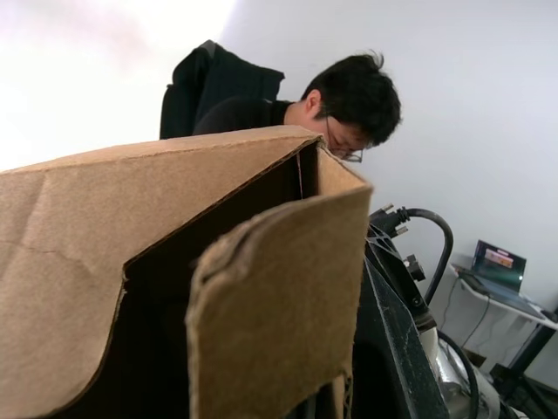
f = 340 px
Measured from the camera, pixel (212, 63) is 116 centimetres away.
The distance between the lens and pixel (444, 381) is 26 centimetres.
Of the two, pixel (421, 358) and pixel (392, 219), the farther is pixel (392, 219).
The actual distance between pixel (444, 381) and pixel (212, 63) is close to 115 centimetres.
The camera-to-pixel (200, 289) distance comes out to 5 centimetres.
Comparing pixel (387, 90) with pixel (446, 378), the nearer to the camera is pixel (446, 378).
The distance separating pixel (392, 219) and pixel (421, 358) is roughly 17 centimetres.
